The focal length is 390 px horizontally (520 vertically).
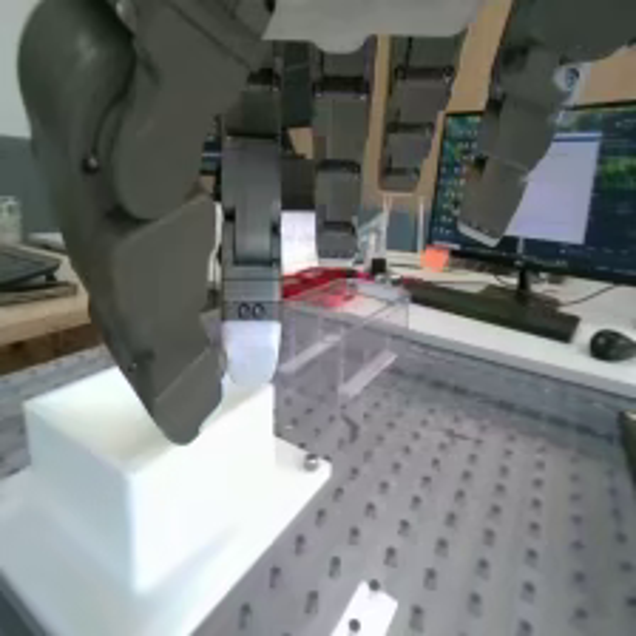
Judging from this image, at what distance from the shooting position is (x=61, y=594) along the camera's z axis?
0.191m

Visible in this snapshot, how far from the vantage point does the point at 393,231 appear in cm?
270.3

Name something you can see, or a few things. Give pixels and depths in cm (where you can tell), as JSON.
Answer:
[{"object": "clear box", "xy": [333, 342]}, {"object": "white container", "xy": [134, 498], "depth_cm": 18.7}]

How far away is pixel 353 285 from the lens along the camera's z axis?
0.566m

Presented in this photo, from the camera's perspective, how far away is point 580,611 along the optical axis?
209 mm

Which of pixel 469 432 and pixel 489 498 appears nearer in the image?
pixel 489 498

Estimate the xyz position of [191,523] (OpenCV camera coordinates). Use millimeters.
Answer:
(-73, 87, 215)

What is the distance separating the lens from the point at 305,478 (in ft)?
0.926

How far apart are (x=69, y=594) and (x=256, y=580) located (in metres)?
0.092

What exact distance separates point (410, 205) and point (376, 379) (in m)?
2.627

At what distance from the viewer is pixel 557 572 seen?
0.230 meters

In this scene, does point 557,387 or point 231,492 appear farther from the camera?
point 557,387

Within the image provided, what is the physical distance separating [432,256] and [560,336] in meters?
0.426

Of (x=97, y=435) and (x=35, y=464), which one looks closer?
(x=97, y=435)

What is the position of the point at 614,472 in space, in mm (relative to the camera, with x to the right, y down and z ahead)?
(241, 97, 318)

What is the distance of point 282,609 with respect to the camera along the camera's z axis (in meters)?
0.200

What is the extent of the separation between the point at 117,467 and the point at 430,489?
0.686ft

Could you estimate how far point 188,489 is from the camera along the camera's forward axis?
21.2 cm
